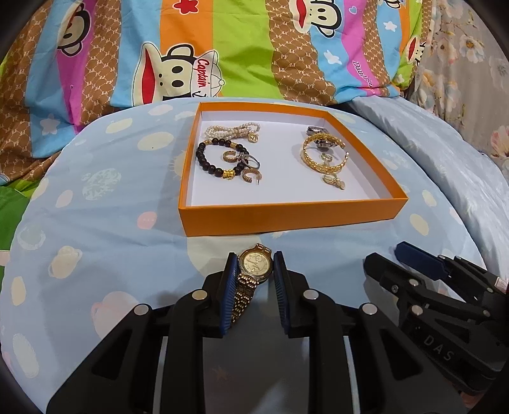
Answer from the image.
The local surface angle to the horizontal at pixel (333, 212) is 90°.
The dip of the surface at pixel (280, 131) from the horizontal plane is 1°.
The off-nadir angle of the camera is 42°.
